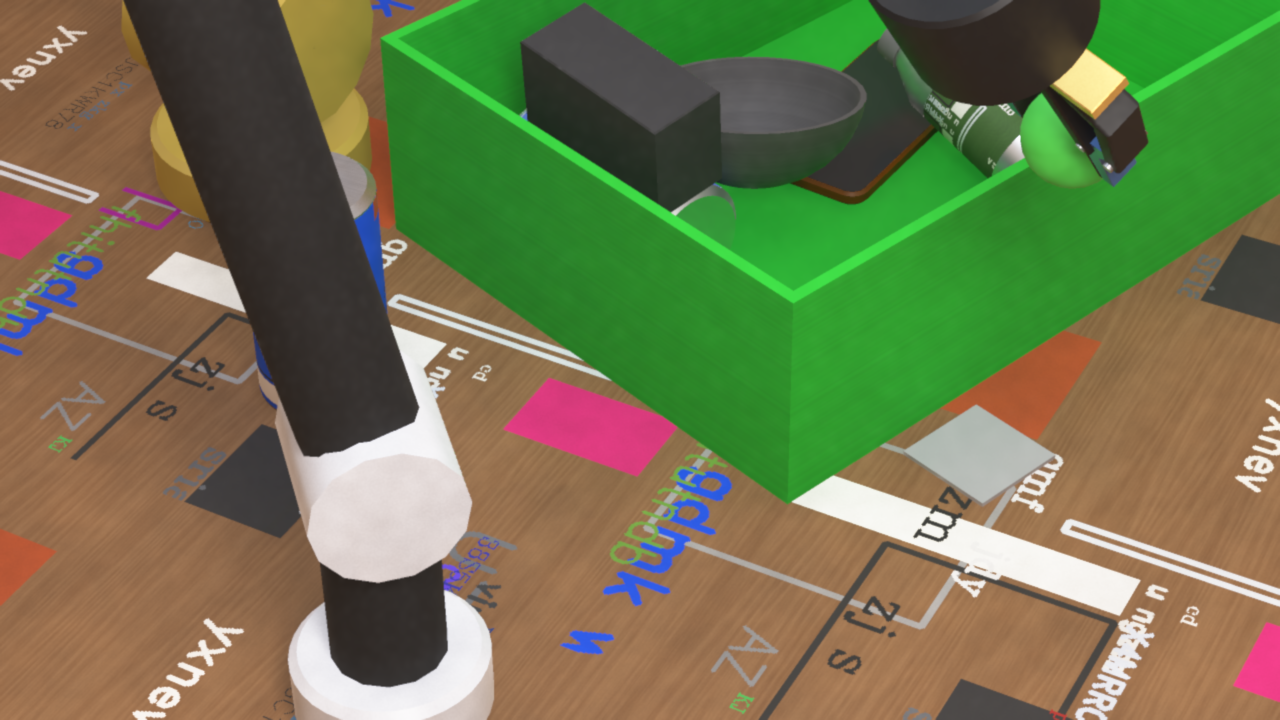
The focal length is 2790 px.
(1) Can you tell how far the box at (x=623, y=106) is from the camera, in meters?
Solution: The box at (x=623, y=106) sits about 1.35 m away.
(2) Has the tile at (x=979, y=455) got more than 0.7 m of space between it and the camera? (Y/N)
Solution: Y
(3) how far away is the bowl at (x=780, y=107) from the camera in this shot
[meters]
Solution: It's roughly 1.50 m from the lens.
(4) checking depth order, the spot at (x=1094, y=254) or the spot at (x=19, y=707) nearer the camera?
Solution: That would be the spot at (x=19, y=707).
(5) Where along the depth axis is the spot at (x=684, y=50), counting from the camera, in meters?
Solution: Somewhere near 1.58 m.
